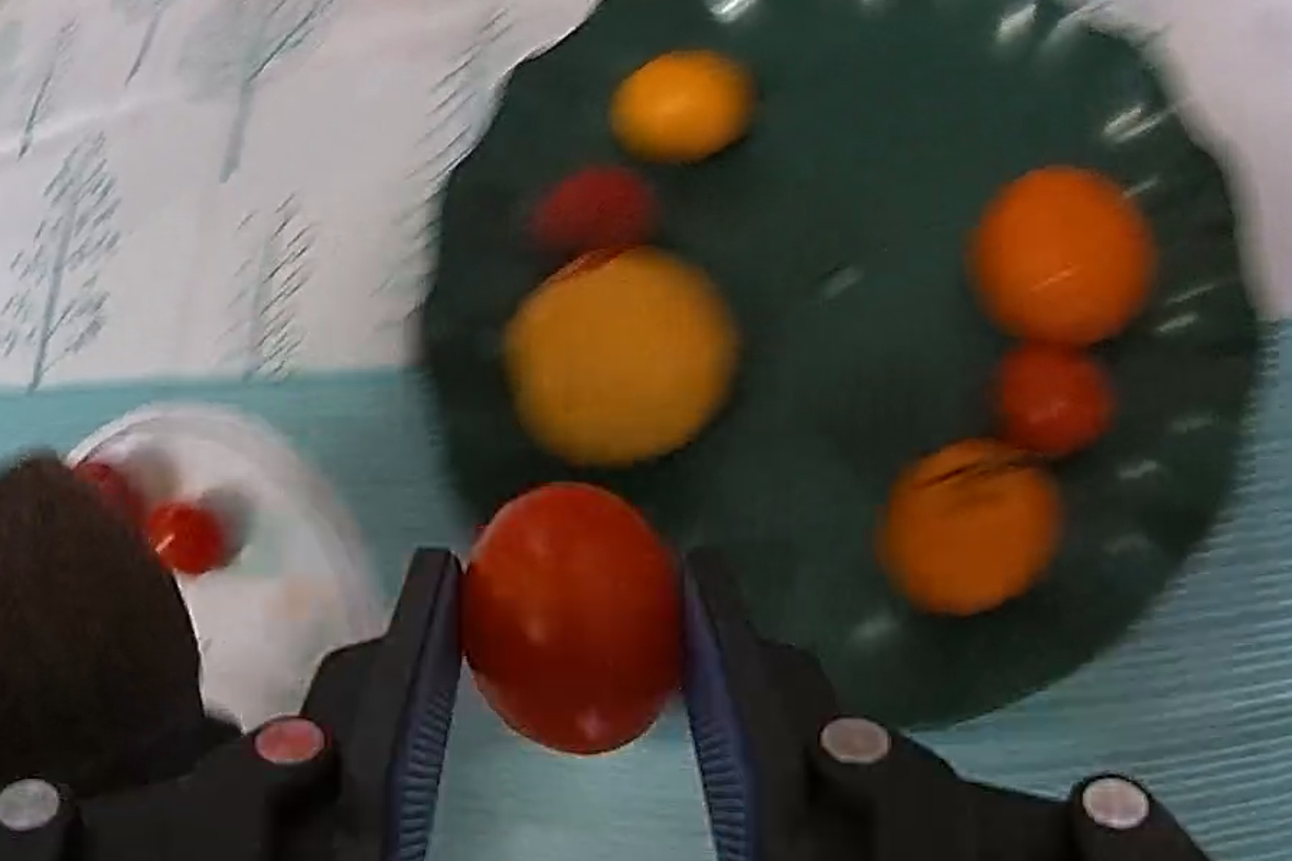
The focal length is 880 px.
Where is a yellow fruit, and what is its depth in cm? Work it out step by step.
Position in the image: (623, 349)
Edge pixels: (511, 386), (736, 330)
Size in pixels = sqrt((736 - 511)**2 + (386 - 330)**2) = 232 px
True size ~ 5.8 cm
Distance from the camera = focal length * true size / size in pixels = 880 * 5.8 / 232 = 22.0 cm
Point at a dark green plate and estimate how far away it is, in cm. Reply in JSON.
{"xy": [920, 77], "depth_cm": 25.0}
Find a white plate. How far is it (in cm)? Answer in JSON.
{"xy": [294, 590], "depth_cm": 26.7}
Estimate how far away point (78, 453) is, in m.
0.316
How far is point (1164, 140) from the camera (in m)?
0.207
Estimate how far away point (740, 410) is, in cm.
23.6
